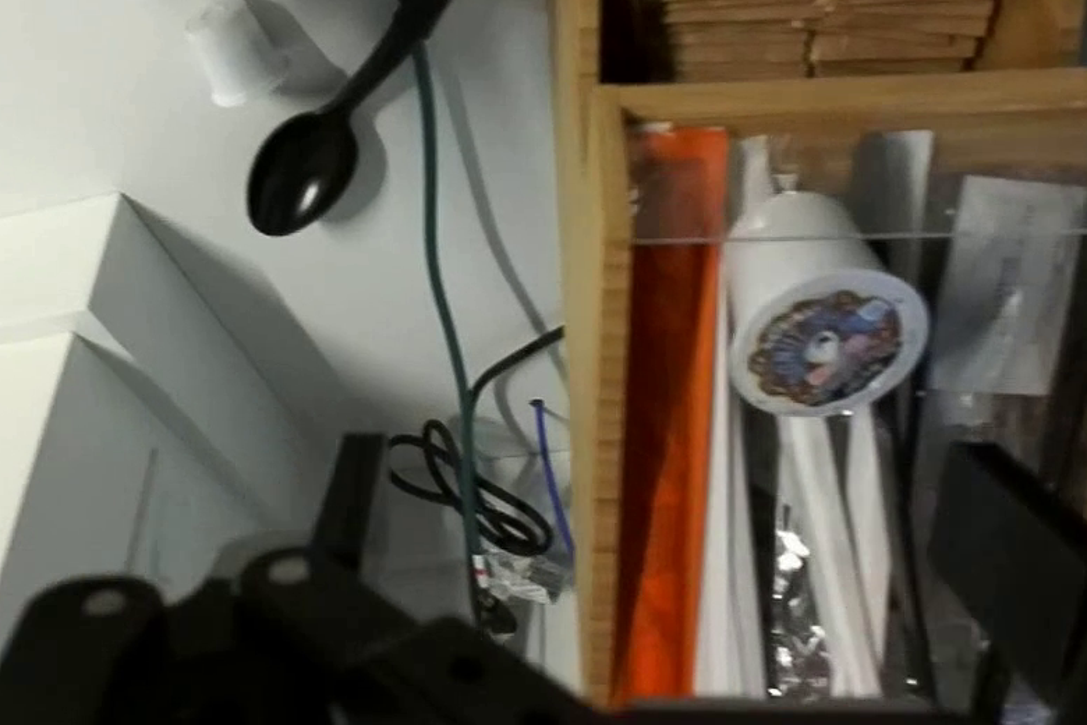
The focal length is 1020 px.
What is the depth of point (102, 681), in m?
0.095
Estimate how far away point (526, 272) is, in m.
0.770
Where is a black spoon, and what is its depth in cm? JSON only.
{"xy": [307, 161], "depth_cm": 64.6}
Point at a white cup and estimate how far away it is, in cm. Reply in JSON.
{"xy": [827, 314], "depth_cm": 25.8}
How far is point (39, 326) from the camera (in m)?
0.671
